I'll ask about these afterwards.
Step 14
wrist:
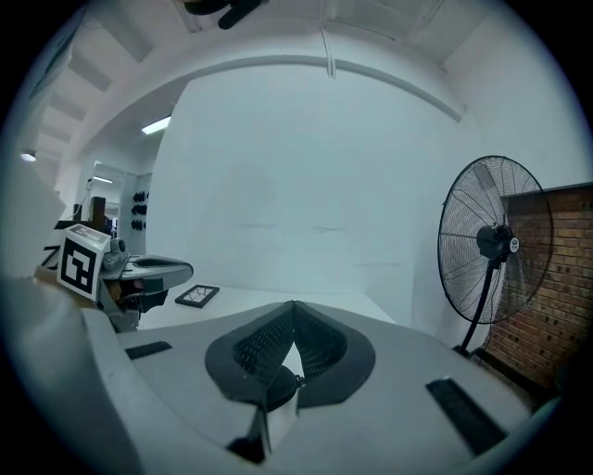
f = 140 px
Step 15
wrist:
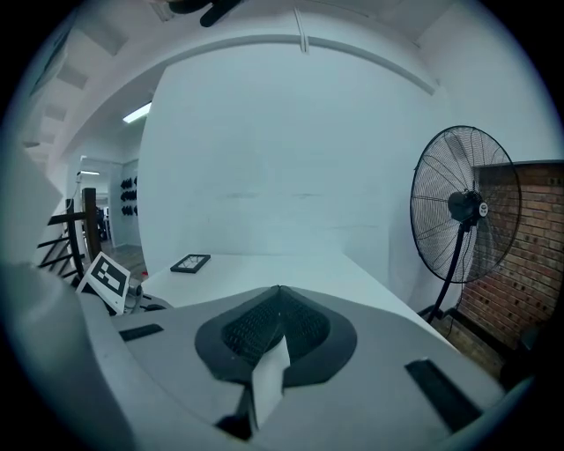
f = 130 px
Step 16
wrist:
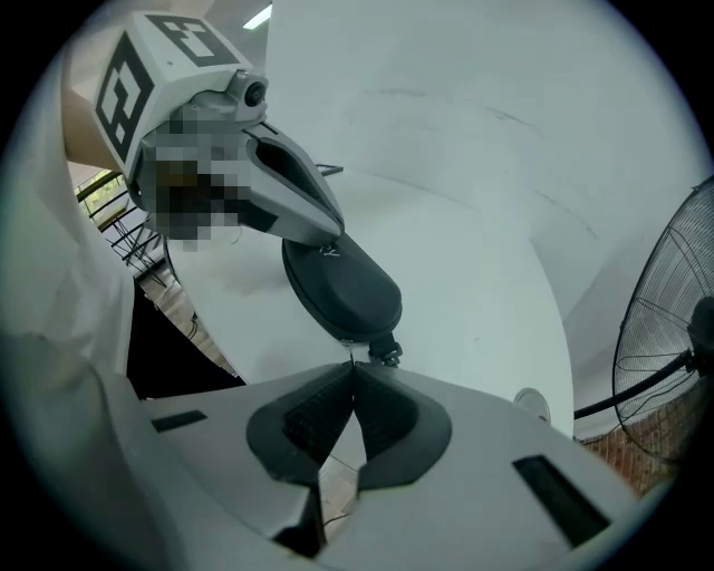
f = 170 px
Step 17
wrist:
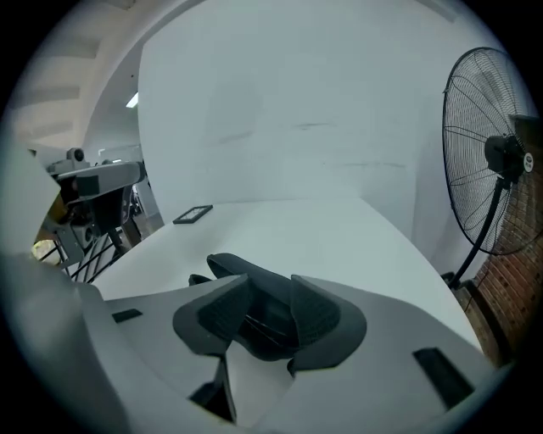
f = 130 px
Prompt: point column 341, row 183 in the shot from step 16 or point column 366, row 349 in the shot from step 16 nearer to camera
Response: point column 366, row 349 in the shot from step 16

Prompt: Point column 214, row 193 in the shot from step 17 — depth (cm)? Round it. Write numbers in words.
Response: fifty-nine centimetres

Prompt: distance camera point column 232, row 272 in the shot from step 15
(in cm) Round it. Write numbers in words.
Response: forty-five centimetres

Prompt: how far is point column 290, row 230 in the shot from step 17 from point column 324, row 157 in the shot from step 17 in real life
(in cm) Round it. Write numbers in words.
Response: thirty-two centimetres

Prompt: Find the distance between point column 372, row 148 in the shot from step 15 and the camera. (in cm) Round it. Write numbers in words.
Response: fifty-seven centimetres

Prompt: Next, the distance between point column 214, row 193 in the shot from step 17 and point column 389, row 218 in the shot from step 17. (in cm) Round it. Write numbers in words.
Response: eighty-four centimetres

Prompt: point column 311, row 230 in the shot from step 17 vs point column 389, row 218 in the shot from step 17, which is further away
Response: point column 389, row 218 in the shot from step 17

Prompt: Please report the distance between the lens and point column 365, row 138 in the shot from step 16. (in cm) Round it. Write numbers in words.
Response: forty-six centimetres

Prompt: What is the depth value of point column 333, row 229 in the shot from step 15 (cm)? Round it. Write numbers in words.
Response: sixty-one centimetres

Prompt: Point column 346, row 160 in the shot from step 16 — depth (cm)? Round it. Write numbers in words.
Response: fifty-five centimetres

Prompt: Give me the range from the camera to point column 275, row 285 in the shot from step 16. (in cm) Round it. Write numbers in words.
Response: eighteen centimetres

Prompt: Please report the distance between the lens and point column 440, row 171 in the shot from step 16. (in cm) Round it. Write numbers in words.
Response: forty-one centimetres

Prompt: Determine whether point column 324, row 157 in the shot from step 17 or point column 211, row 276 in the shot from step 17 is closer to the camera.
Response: point column 211, row 276 in the shot from step 17

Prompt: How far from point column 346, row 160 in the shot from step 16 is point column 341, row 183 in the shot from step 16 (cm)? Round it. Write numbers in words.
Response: twenty centimetres

